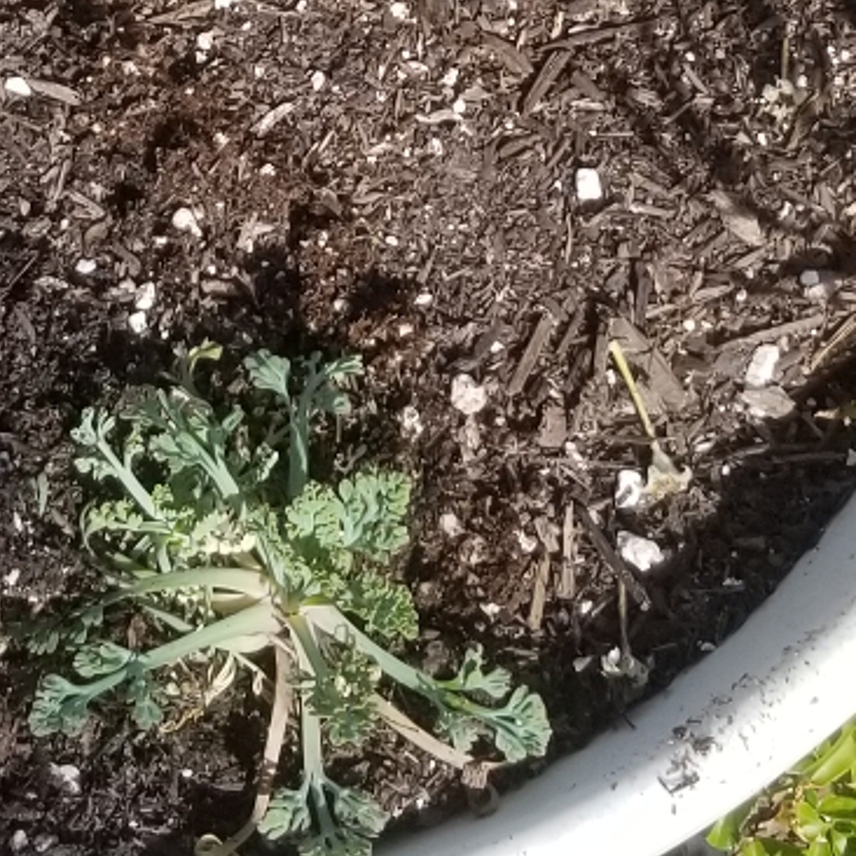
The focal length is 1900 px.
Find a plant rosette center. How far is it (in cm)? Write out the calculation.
Position in the image: (265, 597)
Edge pixels: (125, 405), (382, 826)
Size in the image = √((382 - 125)² + (826 - 405)²) = 493 px
Real size ≈ 13.0 cm
Distance = focal length · real size / size in the image = 1900 · 13.0 / 493 = 50.1 cm
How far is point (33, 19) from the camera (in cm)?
55.5
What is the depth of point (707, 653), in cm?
51.7
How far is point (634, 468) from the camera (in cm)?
53.2
